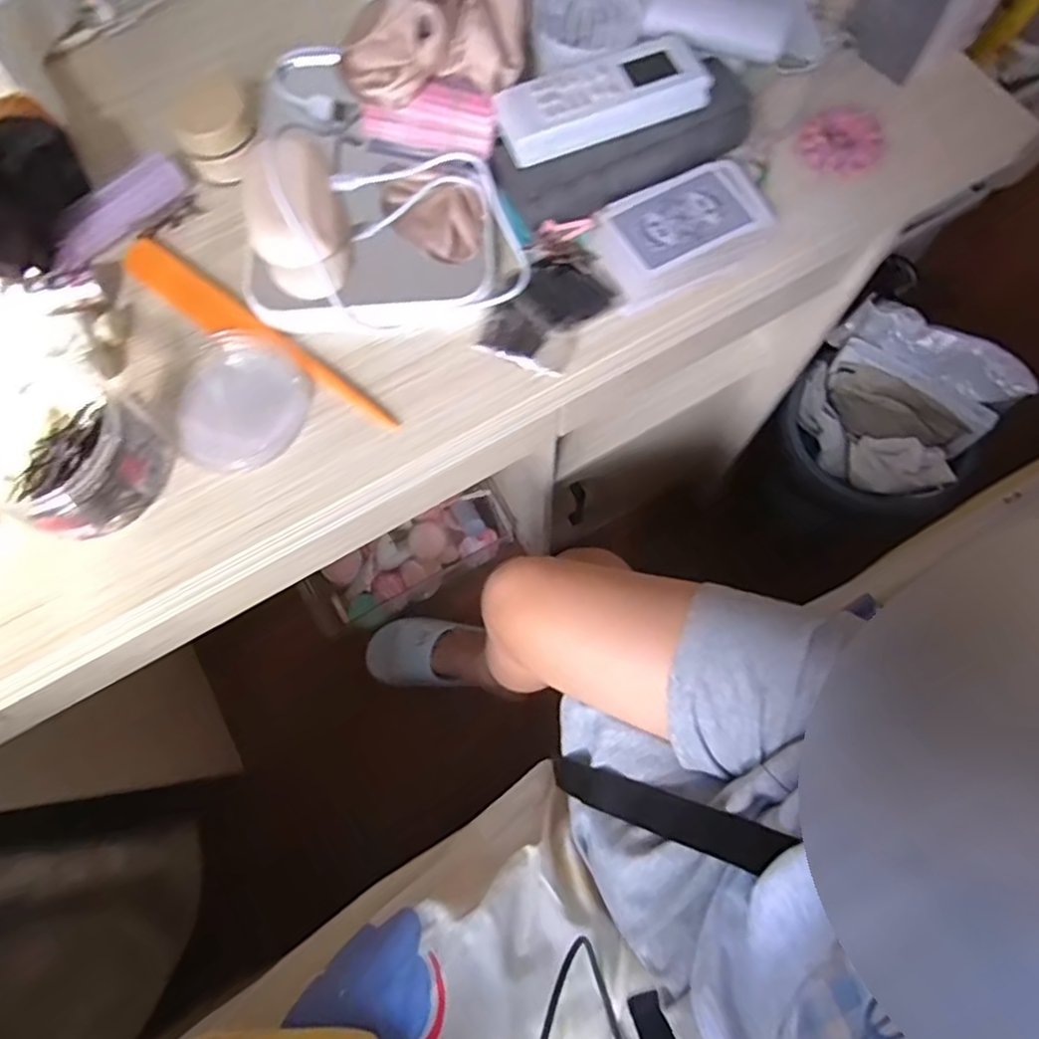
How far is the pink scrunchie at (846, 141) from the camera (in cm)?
42.8
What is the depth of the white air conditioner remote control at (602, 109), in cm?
38.9
